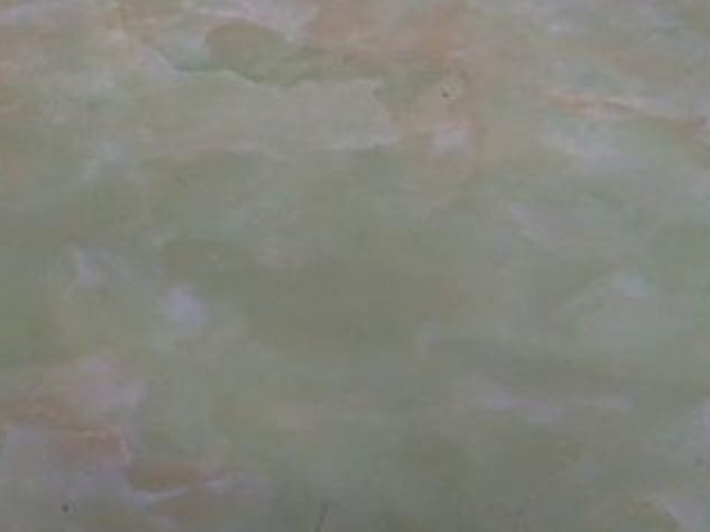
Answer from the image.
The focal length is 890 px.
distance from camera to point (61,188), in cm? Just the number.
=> 23.6
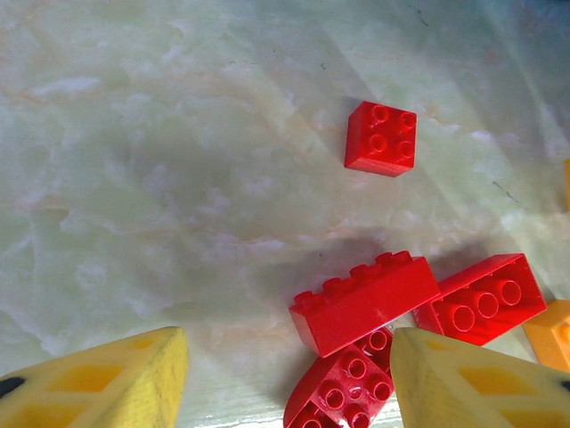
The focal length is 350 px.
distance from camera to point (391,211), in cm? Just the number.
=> 19.6
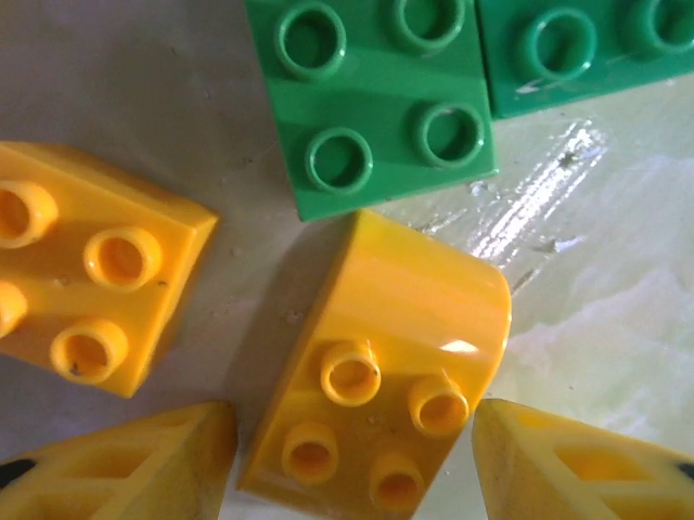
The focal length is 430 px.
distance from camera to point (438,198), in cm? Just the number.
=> 8.4
